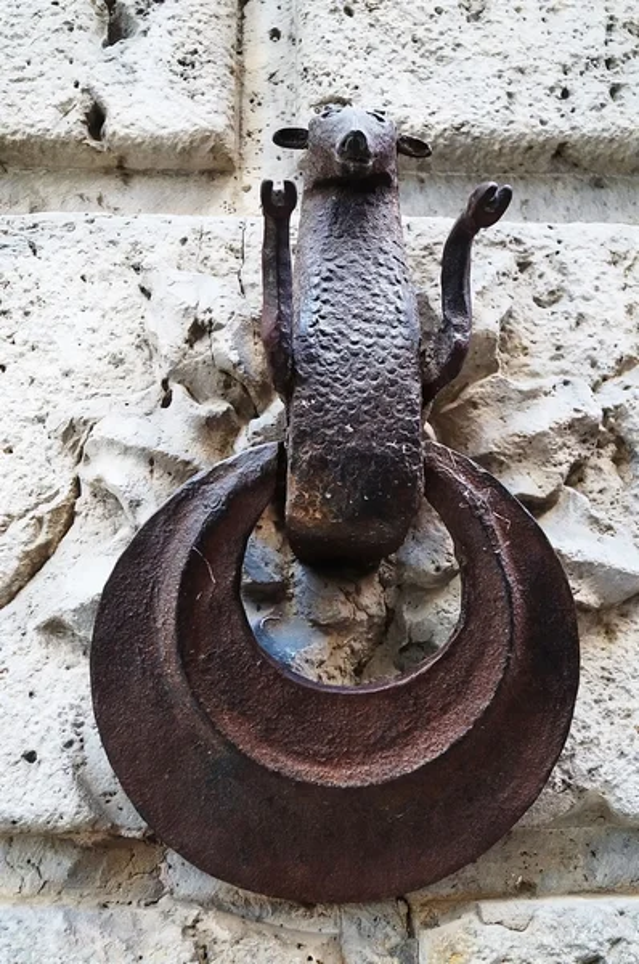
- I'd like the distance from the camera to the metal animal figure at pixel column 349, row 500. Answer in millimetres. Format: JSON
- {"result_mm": 657}
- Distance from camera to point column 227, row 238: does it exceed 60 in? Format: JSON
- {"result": false}
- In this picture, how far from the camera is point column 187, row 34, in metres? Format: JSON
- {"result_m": 0.846}
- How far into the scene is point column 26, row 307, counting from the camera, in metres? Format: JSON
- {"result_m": 0.804}
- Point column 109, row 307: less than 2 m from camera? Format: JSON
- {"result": true}
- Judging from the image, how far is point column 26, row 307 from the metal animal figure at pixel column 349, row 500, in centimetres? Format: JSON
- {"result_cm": 23.4}
